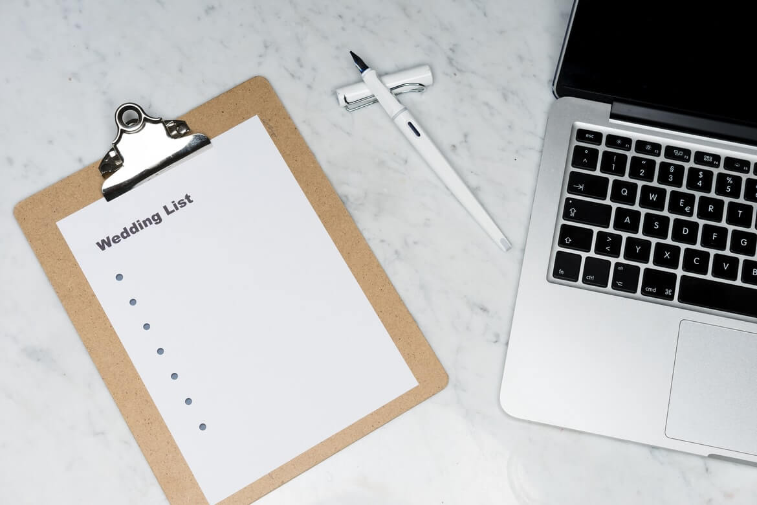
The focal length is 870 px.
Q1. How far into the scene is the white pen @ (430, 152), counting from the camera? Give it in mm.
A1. about 565mm

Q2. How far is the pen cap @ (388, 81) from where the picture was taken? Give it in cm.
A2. about 57.3cm

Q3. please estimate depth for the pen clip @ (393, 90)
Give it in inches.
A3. about 22.7in

